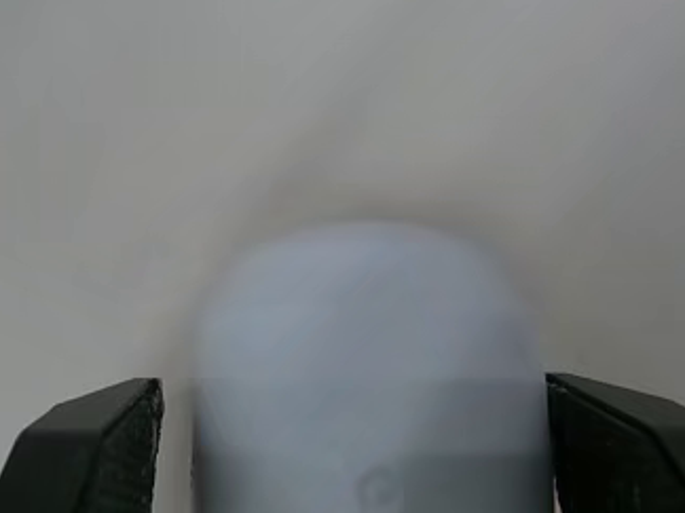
Which sits further from the lens, the surface at column 442, row 174 or the surface at column 362, row 495? -> The surface at column 442, row 174.
For this image, determine the depth of the surface at column 402, row 395. -> 0.085 m.
Which one is more distant from the lens: the surface at column 269, row 326 or the surface at column 500, row 195? -> The surface at column 500, row 195.
Tell me the distance from the camera to the surface at column 381, row 233. -> 0.094 m.
How far off is the surface at column 402, row 395 from the surface at column 269, row 326? -> 0.016 m.
What distance separates the surface at column 578, row 448 from the camera? -> 0.088 m.
